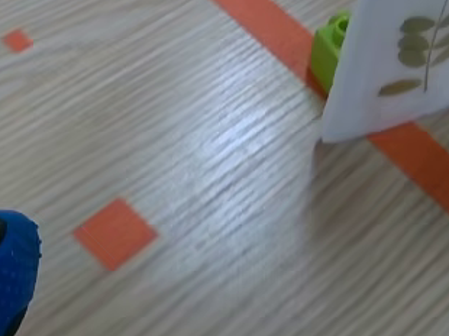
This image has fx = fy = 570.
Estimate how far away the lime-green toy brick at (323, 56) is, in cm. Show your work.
Actual size ≈ 2.4 cm
Opposite edges: (317, 81), (335, 14)
Size in the image = √((335 − 317)² + (81 − 14)²) = 69 px
Distance = focal length × actual size ÷ size in the image = 570 × 2.4 ÷ 69 = 19.8 cm
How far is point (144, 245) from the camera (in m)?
0.179
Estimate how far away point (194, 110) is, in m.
0.203
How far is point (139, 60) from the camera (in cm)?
21.2
